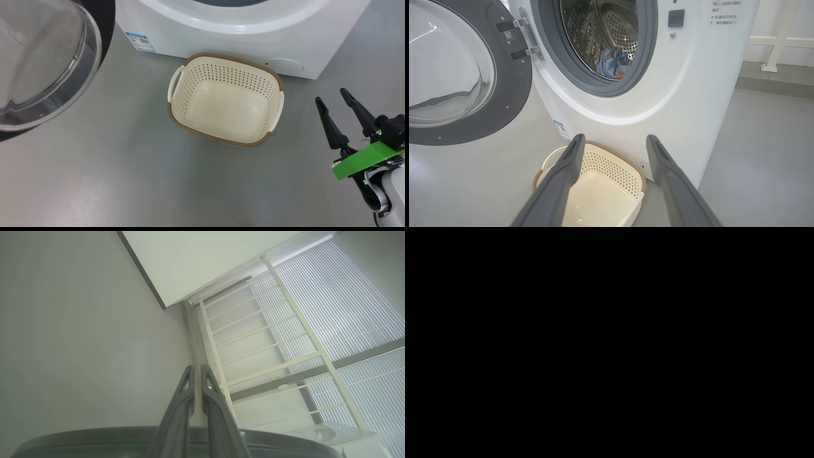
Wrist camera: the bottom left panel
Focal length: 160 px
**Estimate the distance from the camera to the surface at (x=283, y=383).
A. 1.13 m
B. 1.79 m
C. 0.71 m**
A

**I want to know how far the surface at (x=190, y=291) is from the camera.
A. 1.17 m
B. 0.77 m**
A

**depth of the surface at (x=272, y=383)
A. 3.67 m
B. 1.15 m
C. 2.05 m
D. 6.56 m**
B

